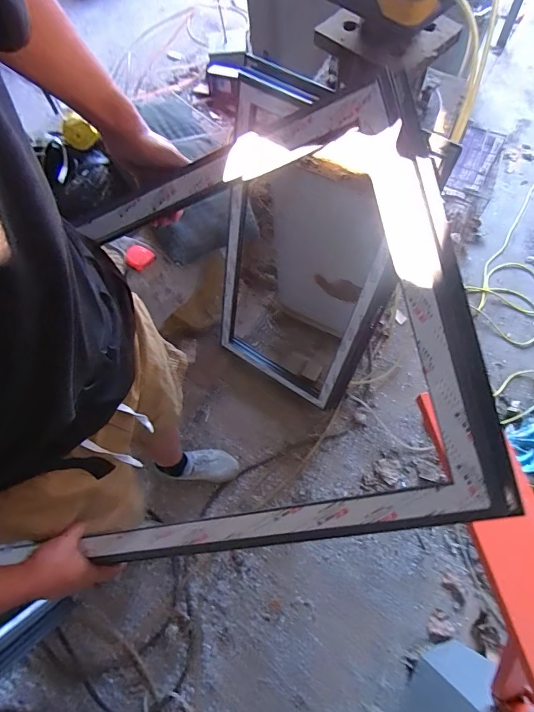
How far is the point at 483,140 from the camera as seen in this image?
1909 mm

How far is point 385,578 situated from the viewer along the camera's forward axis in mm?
1261

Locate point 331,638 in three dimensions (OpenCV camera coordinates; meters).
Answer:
(0.207, 0.904, 1.196)

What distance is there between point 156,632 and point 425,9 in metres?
1.715

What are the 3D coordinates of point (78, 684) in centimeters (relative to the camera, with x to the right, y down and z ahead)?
(-57.3, 101.1, 121.7)

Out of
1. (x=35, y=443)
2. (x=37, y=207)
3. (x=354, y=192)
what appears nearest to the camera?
(x=37, y=207)

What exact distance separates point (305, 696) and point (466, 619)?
560 mm

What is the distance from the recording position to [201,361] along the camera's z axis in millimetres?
1601

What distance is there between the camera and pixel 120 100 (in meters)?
0.553

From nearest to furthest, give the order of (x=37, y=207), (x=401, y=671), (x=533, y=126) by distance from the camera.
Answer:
(x=37, y=207), (x=401, y=671), (x=533, y=126)

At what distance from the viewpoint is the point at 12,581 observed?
53.8 cm

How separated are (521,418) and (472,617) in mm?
741

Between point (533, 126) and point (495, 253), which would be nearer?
point (495, 253)

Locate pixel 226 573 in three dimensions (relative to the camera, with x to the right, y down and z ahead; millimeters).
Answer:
(-132, 737, 1308)

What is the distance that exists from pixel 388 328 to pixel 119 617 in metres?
1.432

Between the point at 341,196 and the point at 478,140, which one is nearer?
the point at 341,196

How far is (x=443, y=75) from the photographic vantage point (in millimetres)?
1040

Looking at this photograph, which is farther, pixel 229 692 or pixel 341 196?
pixel 229 692

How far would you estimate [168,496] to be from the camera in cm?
141.2

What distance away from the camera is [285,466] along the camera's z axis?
1441 mm

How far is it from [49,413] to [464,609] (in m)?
1.379

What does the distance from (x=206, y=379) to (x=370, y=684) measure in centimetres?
115.8

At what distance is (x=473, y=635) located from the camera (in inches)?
45.44
